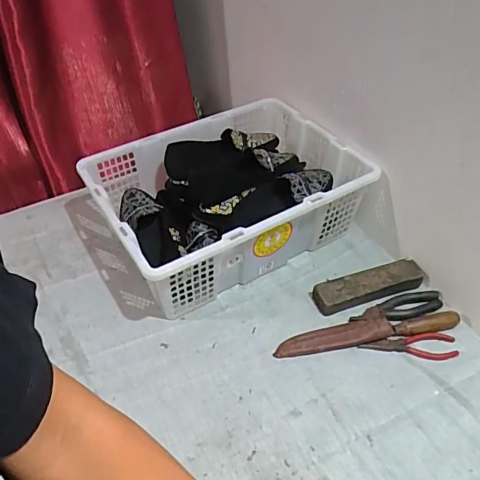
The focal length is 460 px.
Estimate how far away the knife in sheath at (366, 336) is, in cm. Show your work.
Endpoints: (276, 347), (460, 314)
Physical size ≈ 31.0 cm
Size in the image = sqrt((460 - 276)^2 + (347 - 314)^2) = 187 px
Depth = focal length * physical size / size in the image = 460 * 31.0 / 187 = 76.3 cm
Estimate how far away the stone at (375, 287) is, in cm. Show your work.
Endpoints: (313, 302), (421, 269)
Physical size ≈ 20.2 cm
Size in the image = sqrt((421 - 313)^2 + (302 - 269)^2) = 113 px
Depth = focal length * physical size / size in the image = 460 * 20.2 / 113 = 82.2 cm
